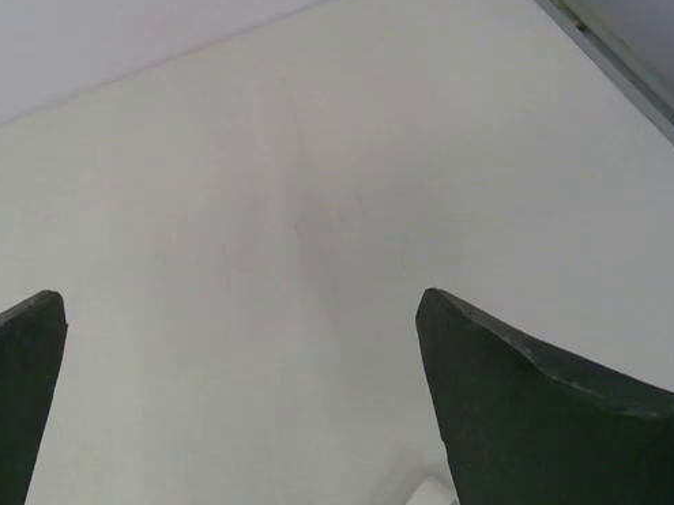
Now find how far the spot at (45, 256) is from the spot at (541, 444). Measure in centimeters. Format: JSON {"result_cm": 44.0}
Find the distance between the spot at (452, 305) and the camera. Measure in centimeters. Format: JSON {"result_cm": 13.3}
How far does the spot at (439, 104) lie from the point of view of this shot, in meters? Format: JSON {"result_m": 0.465}
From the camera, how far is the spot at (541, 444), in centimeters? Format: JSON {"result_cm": 9.4}
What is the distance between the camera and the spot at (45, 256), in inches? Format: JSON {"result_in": 17.5}
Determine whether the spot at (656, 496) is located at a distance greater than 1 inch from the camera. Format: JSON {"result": true}
